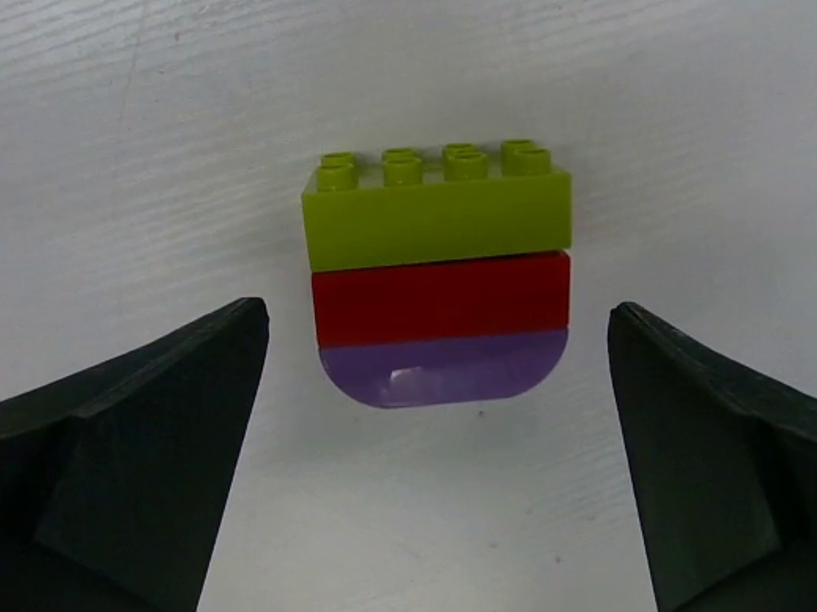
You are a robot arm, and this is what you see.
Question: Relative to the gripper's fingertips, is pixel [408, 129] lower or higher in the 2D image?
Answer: higher

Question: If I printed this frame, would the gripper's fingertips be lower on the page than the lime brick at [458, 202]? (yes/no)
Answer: yes

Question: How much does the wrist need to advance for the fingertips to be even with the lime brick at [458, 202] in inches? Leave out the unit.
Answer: 0.7

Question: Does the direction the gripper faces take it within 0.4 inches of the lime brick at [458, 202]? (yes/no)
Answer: no

